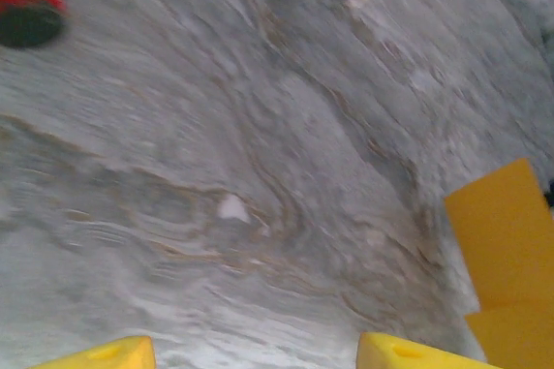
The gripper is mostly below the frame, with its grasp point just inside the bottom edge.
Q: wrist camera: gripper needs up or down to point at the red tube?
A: up
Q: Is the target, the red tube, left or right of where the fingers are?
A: left
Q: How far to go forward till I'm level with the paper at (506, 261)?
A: approx. 0.178 m
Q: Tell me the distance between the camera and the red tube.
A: approx. 0.177 m
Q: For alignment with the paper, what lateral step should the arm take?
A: 0.194 m to the right
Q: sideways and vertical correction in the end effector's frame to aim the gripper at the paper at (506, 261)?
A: 0.194 m to the right; 0.087 m down
